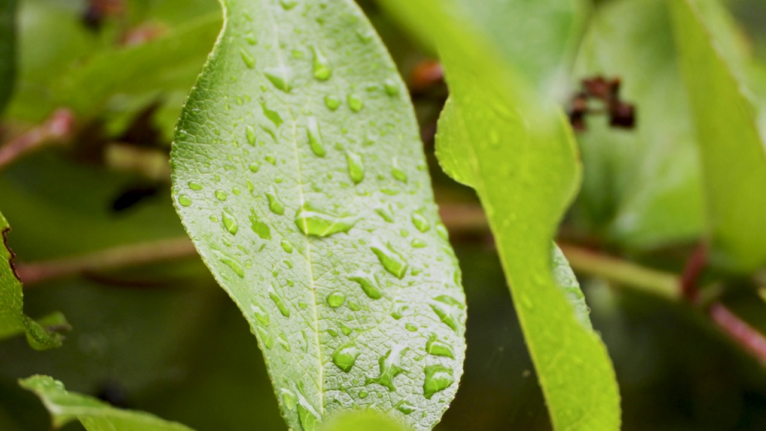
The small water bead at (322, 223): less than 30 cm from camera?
Yes.
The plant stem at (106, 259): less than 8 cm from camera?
No.
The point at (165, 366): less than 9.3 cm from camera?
No.
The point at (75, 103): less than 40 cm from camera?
Yes.
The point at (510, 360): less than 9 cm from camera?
No.
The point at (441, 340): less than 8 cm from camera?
No.
